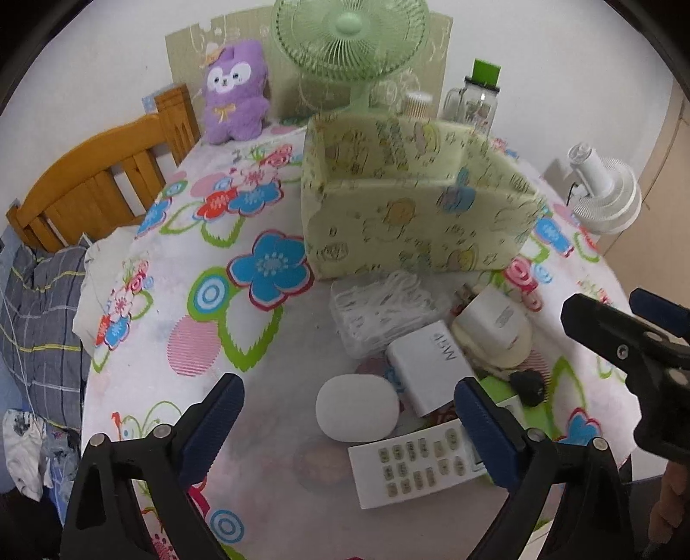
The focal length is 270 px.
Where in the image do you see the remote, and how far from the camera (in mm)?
(414, 465), 136 mm

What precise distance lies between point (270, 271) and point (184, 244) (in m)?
0.125

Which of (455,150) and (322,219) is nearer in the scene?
(322,219)

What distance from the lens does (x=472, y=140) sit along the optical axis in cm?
24.6

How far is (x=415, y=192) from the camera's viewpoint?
0.152 m

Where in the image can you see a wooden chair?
(99, 181)

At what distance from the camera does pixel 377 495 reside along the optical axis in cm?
12.8

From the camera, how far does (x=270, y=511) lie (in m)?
0.134

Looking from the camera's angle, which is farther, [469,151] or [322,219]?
[469,151]

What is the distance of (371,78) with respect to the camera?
0.287 meters

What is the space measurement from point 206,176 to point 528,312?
470mm

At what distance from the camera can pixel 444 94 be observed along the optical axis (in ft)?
1.462

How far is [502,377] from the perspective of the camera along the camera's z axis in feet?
0.587

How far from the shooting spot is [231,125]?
1.225 feet

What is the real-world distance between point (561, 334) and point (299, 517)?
28.6 centimetres

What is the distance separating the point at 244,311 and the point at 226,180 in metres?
0.236

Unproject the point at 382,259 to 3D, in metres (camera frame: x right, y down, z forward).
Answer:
(0.028, -0.033, 0.210)

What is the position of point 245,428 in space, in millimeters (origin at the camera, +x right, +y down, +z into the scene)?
(-75, 92, 165)
